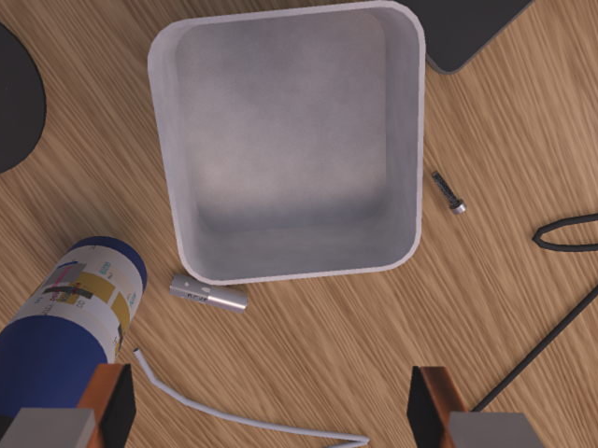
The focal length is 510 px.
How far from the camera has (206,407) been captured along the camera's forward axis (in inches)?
14.63

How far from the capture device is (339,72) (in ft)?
0.957

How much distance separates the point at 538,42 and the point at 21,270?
0.344 m

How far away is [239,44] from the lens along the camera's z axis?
0.924 ft

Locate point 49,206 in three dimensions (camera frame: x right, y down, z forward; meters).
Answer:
(-0.156, -0.011, 0.310)

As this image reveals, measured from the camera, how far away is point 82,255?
0.293m

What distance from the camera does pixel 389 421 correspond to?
15.43 inches

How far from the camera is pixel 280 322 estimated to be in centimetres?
35.3

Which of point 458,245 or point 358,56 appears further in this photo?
point 458,245

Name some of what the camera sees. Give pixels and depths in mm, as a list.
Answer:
- bottle [57, 337]: 220 mm
- battery [208, 293]: 326 mm
- bin [292, 140]: 304 mm
- bolt [444, 187]: 318 mm

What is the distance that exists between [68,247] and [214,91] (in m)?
0.139

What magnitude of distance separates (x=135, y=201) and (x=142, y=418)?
17.2cm

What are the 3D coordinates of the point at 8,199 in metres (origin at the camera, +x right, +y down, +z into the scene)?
(-0.180, -0.015, 0.306)

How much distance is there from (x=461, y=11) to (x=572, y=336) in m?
0.240

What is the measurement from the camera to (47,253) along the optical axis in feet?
1.054

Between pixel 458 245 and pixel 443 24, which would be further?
pixel 458 245

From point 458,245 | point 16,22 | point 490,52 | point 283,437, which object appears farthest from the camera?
point 283,437

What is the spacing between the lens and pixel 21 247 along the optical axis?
1.045ft
